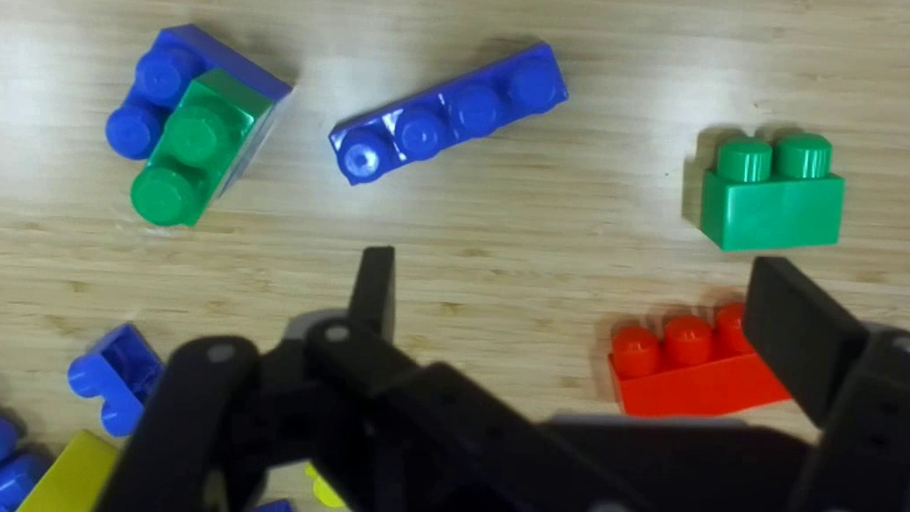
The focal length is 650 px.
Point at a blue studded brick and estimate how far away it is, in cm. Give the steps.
Position in the image: (451, 108)
Opposite edges: (337, 160), (560, 70)
Apparent span = √((560 - 337)² + (160 - 70)²) = 240 px
True span ≈ 12.3 cm
Depth = focal length × true span / apparent span = 650 × 12.3 / 240 = 33.3 cm
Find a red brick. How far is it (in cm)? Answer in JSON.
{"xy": [690, 387], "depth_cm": 40.7}
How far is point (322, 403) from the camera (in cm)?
11.2
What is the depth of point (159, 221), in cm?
28.5
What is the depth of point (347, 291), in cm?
40.7
